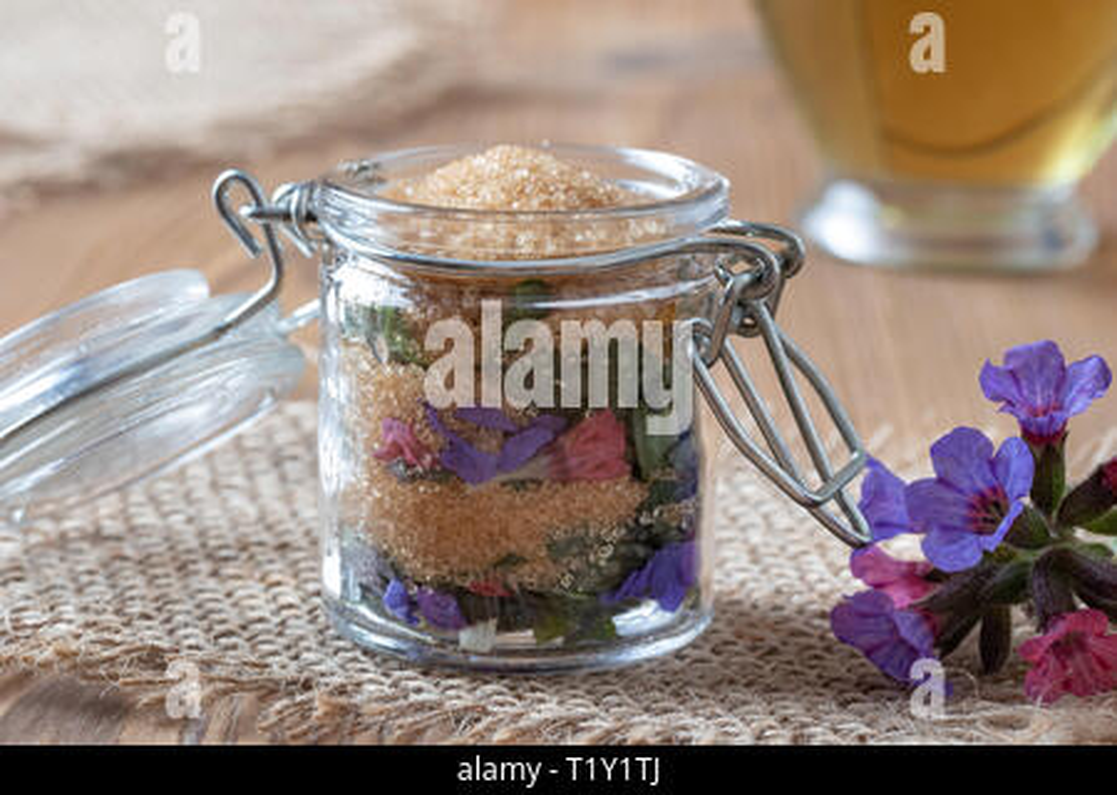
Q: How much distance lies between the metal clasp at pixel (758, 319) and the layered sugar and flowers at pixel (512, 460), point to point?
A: 4.2 centimetres
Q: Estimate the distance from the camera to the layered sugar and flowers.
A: 35.1 centimetres
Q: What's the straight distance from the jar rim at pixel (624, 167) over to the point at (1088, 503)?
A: 8.3 centimetres
